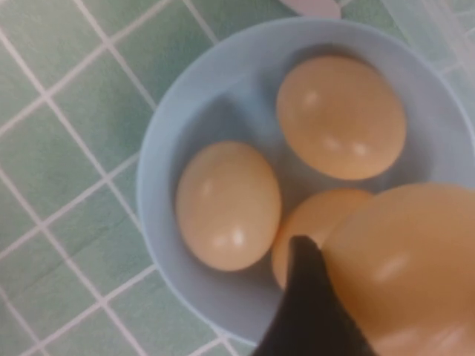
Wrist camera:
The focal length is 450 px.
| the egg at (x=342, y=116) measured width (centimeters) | 4.4 |
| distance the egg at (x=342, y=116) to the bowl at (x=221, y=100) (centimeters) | 6.0 |
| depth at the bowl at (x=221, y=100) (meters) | 0.205 |
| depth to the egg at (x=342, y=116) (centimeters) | 16.9 |
